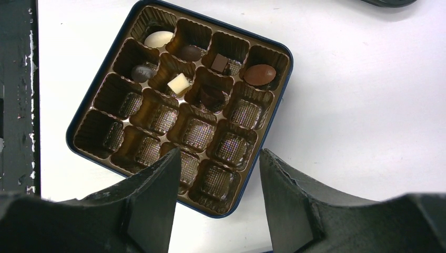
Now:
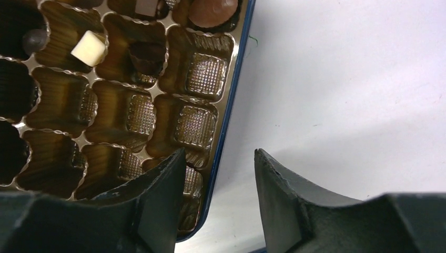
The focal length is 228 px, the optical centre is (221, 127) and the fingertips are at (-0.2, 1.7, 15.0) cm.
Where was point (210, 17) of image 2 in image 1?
[257, 79]
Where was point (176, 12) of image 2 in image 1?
[240, 73]
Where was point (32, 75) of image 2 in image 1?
[142, 92]
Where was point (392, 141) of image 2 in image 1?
[369, 184]
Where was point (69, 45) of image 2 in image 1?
[162, 78]
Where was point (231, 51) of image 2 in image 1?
[270, 102]
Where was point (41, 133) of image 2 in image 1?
[134, 129]
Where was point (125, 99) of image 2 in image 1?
[187, 120]
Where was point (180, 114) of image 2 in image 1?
[223, 137]
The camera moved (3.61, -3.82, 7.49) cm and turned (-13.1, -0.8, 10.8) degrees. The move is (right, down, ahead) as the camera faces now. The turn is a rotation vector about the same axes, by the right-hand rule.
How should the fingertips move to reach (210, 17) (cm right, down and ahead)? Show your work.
Match in image 1: (257, 79)
Lens distortion: small
With the camera's turn undone = (257, 79) rotated by (13.1, 0.8, -10.8) degrees = (248, 14)
Parallax in x = 248 - 210 = 38 px
Pixels from centre = 248 - 221 = 27 px
Depth = (focal length × move right - pixels from centre × move ahead) / parallax = (228 × 3.61 - 27 × 7.49) / 38 = (823.08 - 202.23) / 38 = 620.85 / 38 = 16.3 cm
Right of the camera = (x - centre x) × depth / focal length = (210 - 221) × 16.3 / 228 = -0.8 cm
Down from the camera = (y - centre y) × depth / focal length = (17 - 127) × 16.3 / 228 = -7.9 cm
From the fingertips = (right, down, depth) - fingertips = (-0.8, -7.9, 16.3) - (-0.2, 1.7, 15.0) = (-0.6, -9.6, 1.3) cm
Would closing now pinch that exact spot? no
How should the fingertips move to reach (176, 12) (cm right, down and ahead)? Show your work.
Match in image 1: (240, 73)
Lens distortion: small
With the camera's turn undone = (240, 73) rotated by (13.1, 0.8, -10.8) degrees = (228, 11)
Parallax in x = 228 - 176 = 52 px
Pixels from centre = 228 - 221 = 7 px
Depth = (focal length × move right - pixels from centre × move ahead) / parallax = (228 × 3.61 - 7 × 7.49) / 52 = (823.08 - 52.43) / 52 = 770.65 / 52 = 14.8 cm
Right of the camera = (x - centre x) × depth / focal length = (176 - 221) × 14.8 / 228 = -2.9 cm
Down from the camera = (y - centre y) × depth / focal length = (12 - 127) × 14.8 / 228 = -7.5 cm
From the fingertips = (right, down, depth) - fingertips = (-2.9, -7.5, 14.8) - (-0.2, 1.7, 15.0) = (-2.7, -9.2, -0.2) cm
Would closing now pinch that exact spot? no
